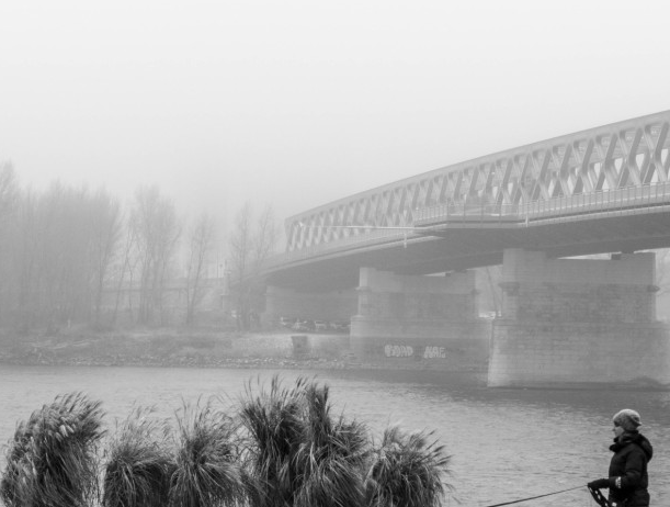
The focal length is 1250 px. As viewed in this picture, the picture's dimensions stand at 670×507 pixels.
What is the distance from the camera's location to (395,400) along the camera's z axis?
7001 cm

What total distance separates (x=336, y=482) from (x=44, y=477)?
10.5ft

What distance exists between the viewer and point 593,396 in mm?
79766

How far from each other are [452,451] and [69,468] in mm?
31424

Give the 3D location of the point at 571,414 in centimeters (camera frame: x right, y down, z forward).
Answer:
(1198, 813, 6426)

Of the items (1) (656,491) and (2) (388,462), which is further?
(1) (656,491)

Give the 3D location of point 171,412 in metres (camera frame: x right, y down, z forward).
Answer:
(-7.02, 6.81, 53.49)

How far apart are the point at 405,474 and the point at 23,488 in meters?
4.20

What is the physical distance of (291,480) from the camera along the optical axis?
14181mm

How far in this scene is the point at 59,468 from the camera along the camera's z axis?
45.0 feet

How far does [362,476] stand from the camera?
46.2 ft

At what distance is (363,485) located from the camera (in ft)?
46.0

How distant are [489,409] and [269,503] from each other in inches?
2063

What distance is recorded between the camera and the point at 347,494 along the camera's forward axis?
13.9 m

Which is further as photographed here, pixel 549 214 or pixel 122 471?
pixel 549 214

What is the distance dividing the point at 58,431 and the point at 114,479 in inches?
31.9

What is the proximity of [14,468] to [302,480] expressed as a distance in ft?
10.5

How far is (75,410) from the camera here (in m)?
14.1

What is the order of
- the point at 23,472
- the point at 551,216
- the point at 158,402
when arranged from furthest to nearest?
the point at 551,216 → the point at 158,402 → the point at 23,472

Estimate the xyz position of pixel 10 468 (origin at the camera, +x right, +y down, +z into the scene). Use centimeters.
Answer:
(-359, 237, 1368)

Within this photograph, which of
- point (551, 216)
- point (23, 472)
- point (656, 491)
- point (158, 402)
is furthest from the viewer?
point (551, 216)

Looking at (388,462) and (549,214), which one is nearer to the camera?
(388,462)

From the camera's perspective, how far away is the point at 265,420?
1432 centimetres
